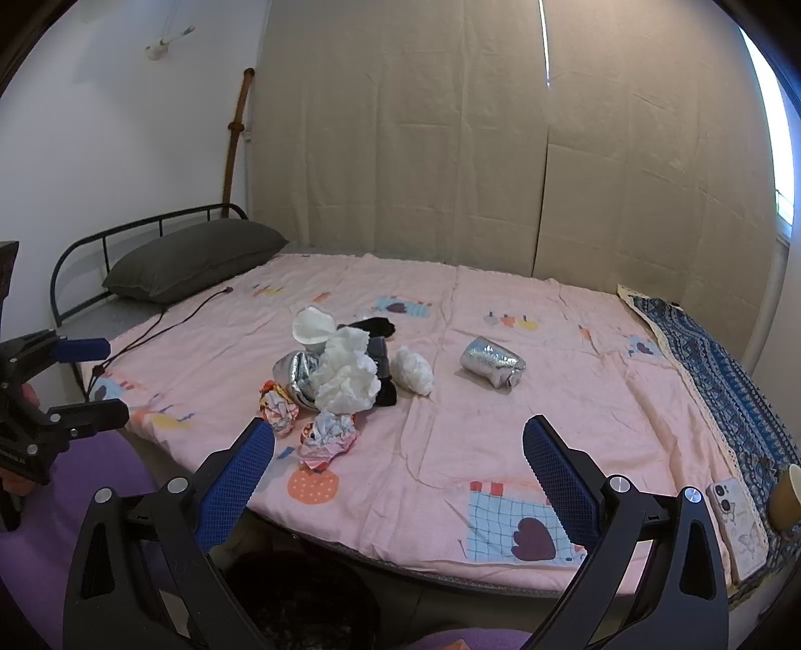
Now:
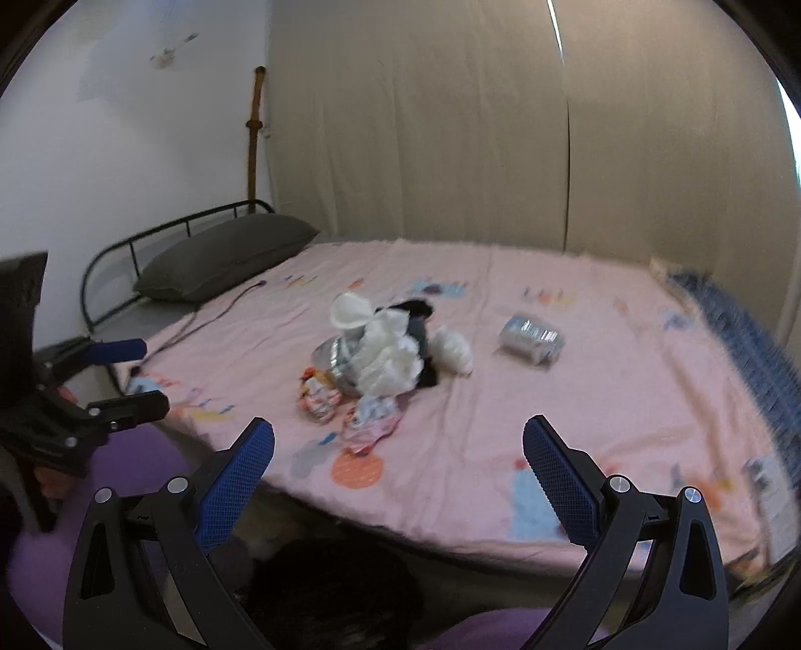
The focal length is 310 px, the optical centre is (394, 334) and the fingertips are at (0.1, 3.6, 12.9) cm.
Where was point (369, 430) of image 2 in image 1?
[325, 447]
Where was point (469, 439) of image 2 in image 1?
[426, 460]
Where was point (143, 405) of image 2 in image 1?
[103, 413]
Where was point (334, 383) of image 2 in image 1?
[292, 397]
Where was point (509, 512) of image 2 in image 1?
[463, 533]
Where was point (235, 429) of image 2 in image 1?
[194, 438]
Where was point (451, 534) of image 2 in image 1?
[406, 553]
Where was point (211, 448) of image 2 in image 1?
[170, 455]
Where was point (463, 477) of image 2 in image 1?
[419, 497]
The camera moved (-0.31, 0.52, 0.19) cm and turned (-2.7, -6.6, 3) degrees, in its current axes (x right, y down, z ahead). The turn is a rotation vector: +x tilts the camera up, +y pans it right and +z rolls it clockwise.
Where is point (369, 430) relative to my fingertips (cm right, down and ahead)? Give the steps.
In image 1: (325, 447)
Lens distortion: small
Without the rotation = (325, 447) rotated by (2.7, 6.6, -3) degrees = (368, 431)
Parallax in x = 368 - 369 = -1 px, too small to triangulate
Depth ≈ 27.6 cm
Right of the camera ≈ -2.3 cm
Down from the camera ≈ 8.8 cm
Offset = (right, down, depth) - fingertips = (-2.3, 8.8, 27.6) - (0.1, 3.6, 12.9) = (-2.4, 5.2, 14.7) cm
Would the fingertips close on that exact spot? no
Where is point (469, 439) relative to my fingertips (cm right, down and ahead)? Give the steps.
In image 1: (426, 460)
Lens distortion: small
Without the rotation = (426, 460) rotated by (2.7, 6.6, -3) degrees = (468, 443)
Parallax in y = 443 - 439 = 4 px, too small to triangulate
Depth ≈ 28.2 cm
Right of the camera ≈ 7.4 cm
Down from the camera ≈ 10.2 cm
Offset = (right, down, depth) - fingertips = (7.4, 10.2, 28.2) - (0.1, 3.6, 12.9) = (7.3, 6.6, 15.3) cm
Would the fingertips close on that exact spot? no
